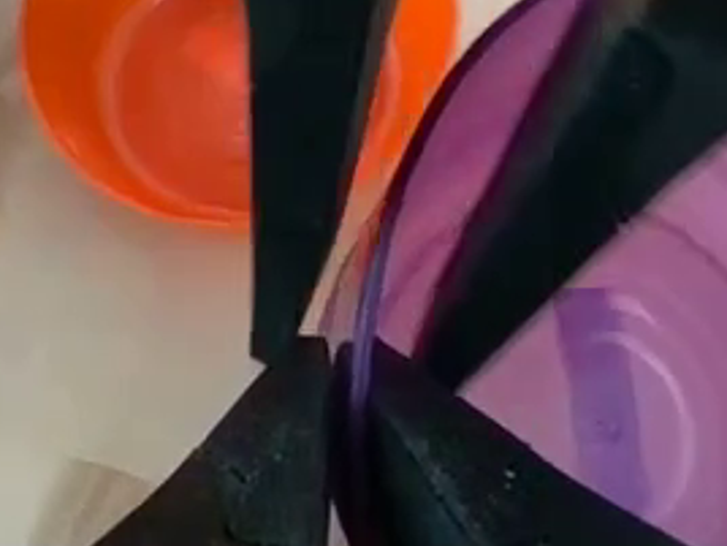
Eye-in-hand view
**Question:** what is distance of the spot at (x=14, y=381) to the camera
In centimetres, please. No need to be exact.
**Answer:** 25 cm.

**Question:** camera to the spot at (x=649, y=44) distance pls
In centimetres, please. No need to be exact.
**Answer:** 8 cm.

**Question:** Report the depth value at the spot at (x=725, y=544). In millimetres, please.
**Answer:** 155 mm.

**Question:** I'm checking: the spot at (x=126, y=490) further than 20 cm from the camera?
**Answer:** Yes.

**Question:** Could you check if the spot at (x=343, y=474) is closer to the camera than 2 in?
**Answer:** No.

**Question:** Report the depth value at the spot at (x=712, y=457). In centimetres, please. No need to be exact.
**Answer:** 16 cm.

